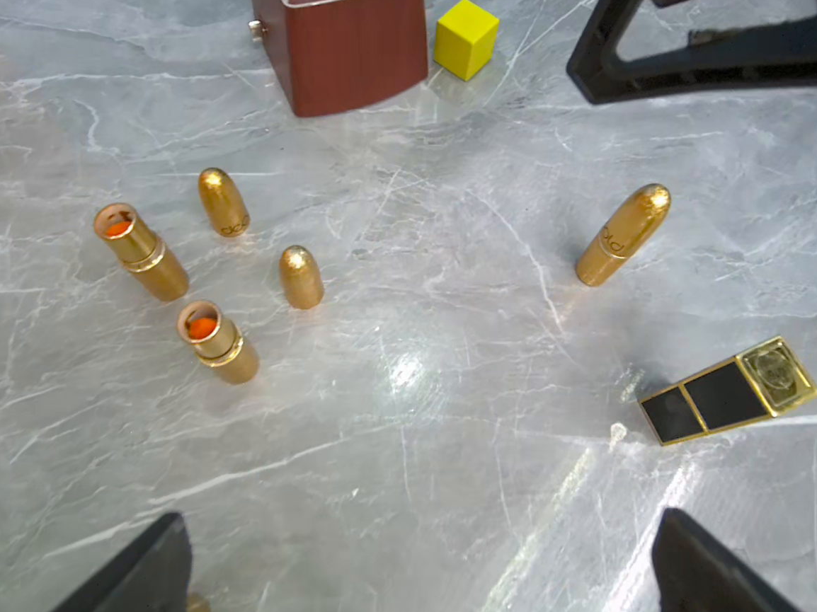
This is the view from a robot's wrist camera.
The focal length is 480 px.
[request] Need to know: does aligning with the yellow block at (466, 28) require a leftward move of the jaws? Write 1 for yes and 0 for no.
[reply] 0
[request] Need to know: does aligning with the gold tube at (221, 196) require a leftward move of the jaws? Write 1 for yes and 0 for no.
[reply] 1
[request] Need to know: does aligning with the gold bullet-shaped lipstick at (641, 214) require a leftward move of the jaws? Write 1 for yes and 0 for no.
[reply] 0
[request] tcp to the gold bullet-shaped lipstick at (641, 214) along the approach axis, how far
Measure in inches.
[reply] 5.3 in along the approach axis.
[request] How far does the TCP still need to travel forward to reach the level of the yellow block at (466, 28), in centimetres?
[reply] Around 26.7 cm forward.
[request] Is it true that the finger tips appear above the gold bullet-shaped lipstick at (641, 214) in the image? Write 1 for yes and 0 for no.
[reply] 0.
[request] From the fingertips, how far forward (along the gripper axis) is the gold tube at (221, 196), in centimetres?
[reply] Around 16.1 cm to go.
